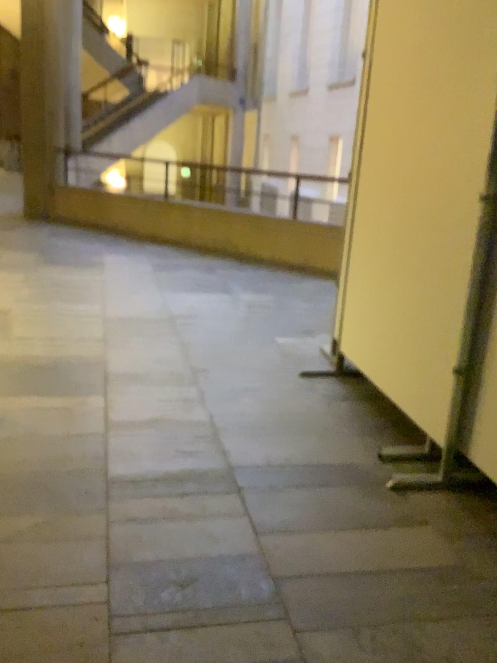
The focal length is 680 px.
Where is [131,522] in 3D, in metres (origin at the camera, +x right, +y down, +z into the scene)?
(-0.36, 0.60, 2.11)

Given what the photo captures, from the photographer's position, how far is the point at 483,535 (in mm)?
2183

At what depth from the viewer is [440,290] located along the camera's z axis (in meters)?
2.52

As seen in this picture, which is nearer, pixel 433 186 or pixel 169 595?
pixel 169 595

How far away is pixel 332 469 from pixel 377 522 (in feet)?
1.24

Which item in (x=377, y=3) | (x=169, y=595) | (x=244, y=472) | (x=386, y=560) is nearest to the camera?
(x=169, y=595)

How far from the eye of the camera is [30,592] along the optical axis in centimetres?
175

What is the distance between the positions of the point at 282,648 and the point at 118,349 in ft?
7.82

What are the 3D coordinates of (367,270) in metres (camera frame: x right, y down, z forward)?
(0.57, -0.29, 3.26)

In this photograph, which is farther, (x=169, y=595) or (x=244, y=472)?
(x=244, y=472)

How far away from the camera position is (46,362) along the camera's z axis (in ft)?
11.4

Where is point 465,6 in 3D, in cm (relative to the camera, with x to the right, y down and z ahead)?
(76, -113, 236)

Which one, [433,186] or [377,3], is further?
[377,3]

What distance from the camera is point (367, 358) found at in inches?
129

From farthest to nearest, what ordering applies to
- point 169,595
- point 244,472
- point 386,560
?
point 244,472 > point 386,560 > point 169,595

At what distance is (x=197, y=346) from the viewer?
3.94m

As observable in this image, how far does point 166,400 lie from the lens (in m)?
3.12

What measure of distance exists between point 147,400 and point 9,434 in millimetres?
662

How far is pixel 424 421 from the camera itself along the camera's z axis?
104 inches

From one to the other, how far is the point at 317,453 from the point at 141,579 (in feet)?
3.41

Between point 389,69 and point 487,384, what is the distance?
5.08 feet

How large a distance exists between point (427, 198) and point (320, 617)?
63.9 inches

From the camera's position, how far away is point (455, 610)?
5.93ft
